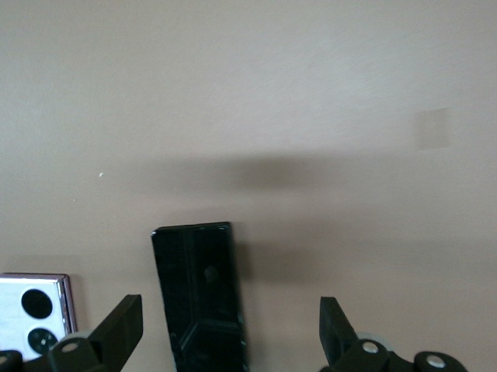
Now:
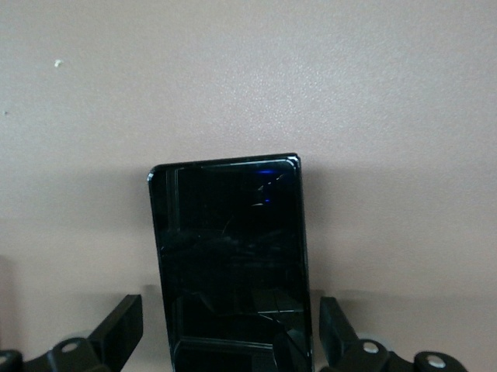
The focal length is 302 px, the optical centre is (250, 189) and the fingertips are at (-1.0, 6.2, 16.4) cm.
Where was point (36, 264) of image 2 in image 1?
[94, 279]
